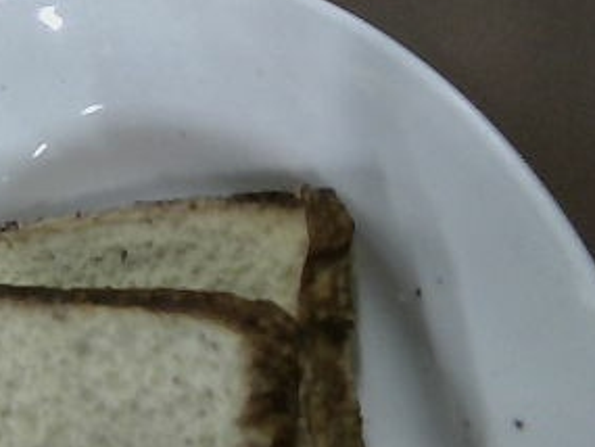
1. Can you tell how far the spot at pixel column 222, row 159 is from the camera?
19.6 cm
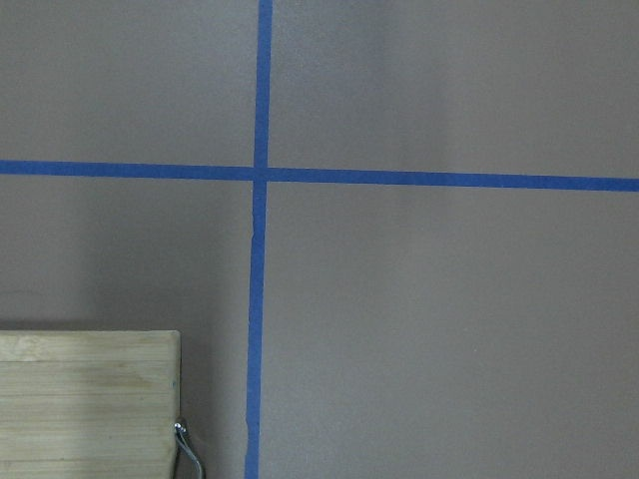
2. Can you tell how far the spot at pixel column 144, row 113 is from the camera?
34.1 cm
